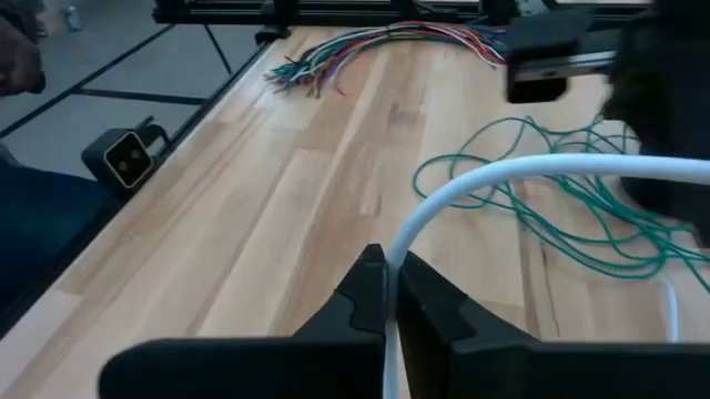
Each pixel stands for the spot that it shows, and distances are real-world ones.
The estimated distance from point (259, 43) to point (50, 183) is 0.443 metres.
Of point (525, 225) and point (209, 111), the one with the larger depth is point (209, 111).
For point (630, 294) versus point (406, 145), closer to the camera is point (630, 294).
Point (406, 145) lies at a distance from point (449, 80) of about 0.151 metres.
